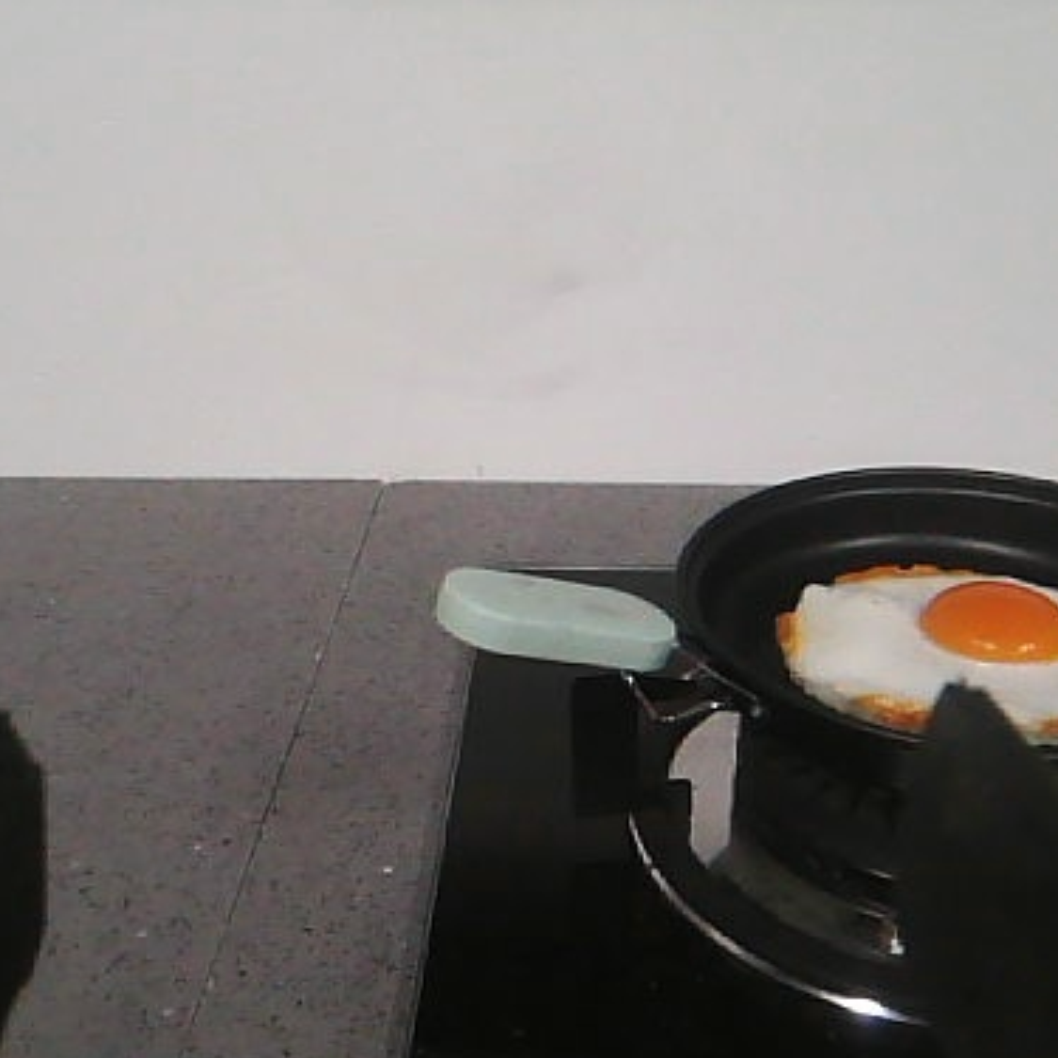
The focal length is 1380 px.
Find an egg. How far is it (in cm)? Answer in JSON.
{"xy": [881, 639], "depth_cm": 40.2}
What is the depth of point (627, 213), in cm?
62.7
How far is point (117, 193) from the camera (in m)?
0.63
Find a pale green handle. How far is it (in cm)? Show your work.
Location: (497, 610)
Endpoints: (439, 603), (676, 637)
Apparent size = √((676 − 439)² + (637 − 603)²) = 239 px
Physical size ≈ 6.3 cm
Distance = focal length × physical size / apparent size = 1380 × 6.3 / 239 = 36.4 cm
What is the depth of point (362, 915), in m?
0.41
